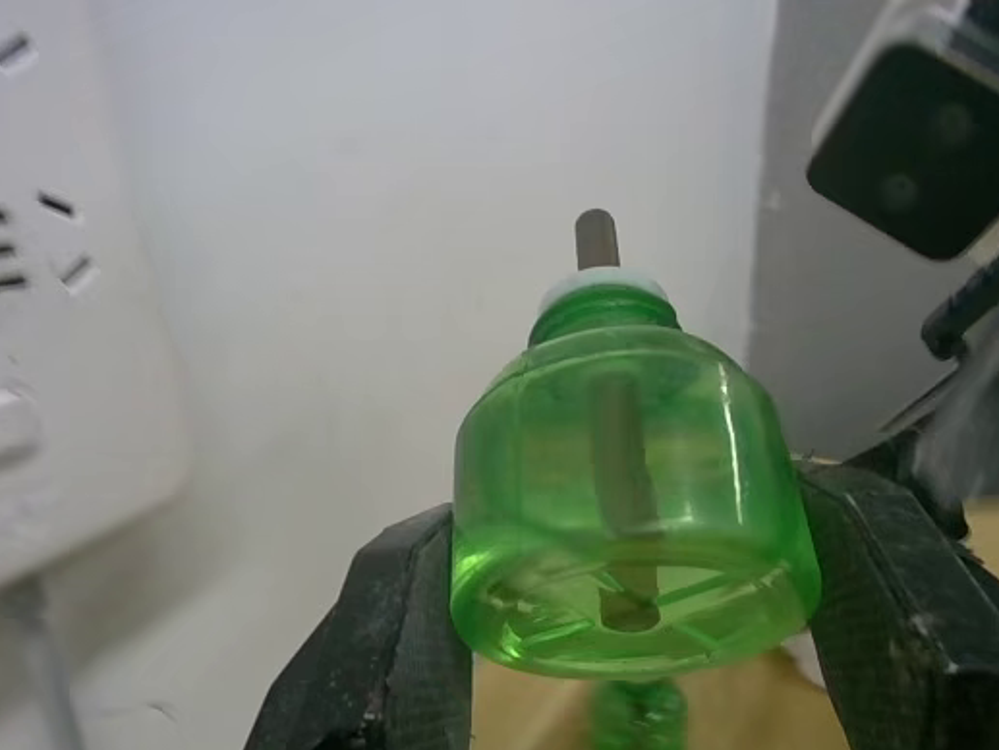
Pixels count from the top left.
1. Sanity check: how long is the small green bottle seen at (634, 546) really (centimeters)? Reply in plain English.
In real life, the small green bottle seen at (634, 546) is about 5.8 centimetres long.
2. Would the small green bottle seen at (634, 546) go between two walls 7.6 centimetres apart?
yes
3. Which is at a greater distance from the camera, the small white cap seen at (596, 275) or the small green bottle seen at (634, 546)? Reply in plain English.
From the camera's viewpoint, the farther of the small white cap seen at (596, 275) and the small green bottle seen at (634, 546) is the small white cap.
